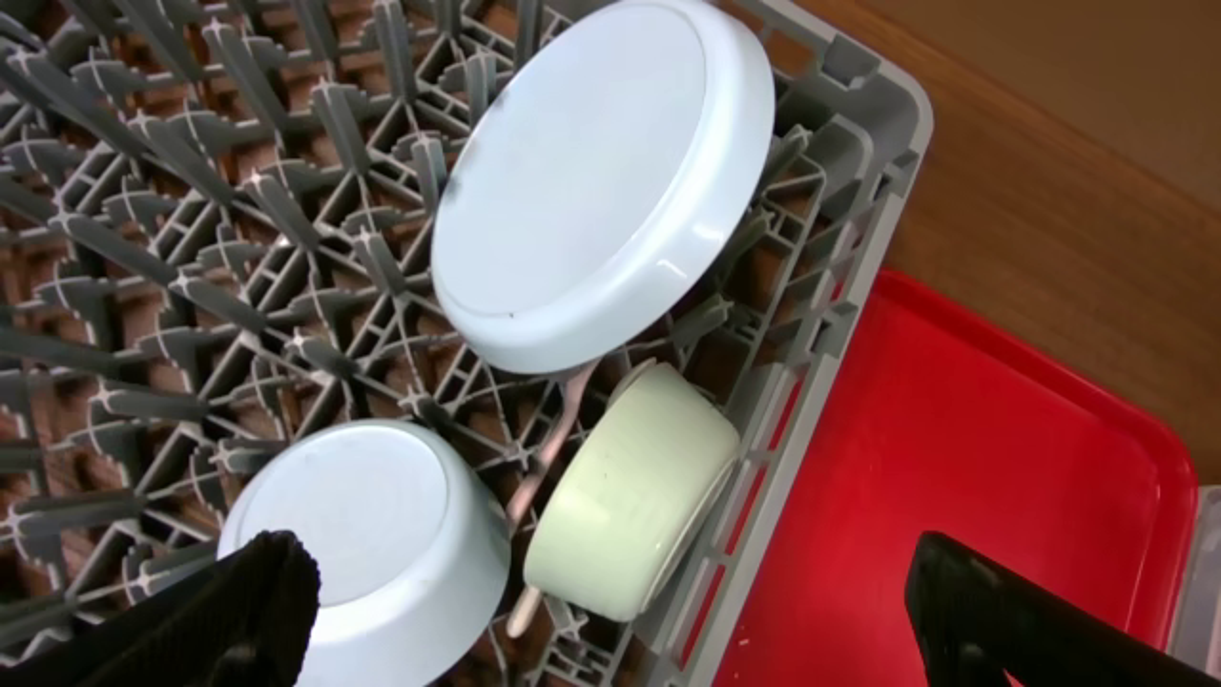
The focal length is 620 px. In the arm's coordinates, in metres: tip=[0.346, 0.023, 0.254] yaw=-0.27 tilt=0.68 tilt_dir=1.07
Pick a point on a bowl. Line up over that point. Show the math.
Bowl: at (392, 514)
Spot straight below the gripper: (536, 509)
Error right in the picture ~ -0.055 m
Error up in the picture ~ -0.003 m
Picture right, in the arm's axes = (cos(yaw), sin(yaw)) = (cos(-0.27), sin(-0.27)) = (0.964, -0.267)
Picture up, in the arm's axes = (-sin(yaw), cos(yaw)) = (0.267, 0.964)
Move = error right * picture right + error up * picture up = -0.055 * (0.964, -0.267) + (-0.003) * (0.267, 0.964) = (-0.054, 0.012) m
Goal = tip + move = (0.346, 0.023) + (-0.054, 0.012) = (0.292, 0.035) m
Length of the move = sqrt((-0.054)**2 + 0.012**2) = 0.055 m
Lined up before moving (within 0.02 m)? 0.055 >= 0.02, so no
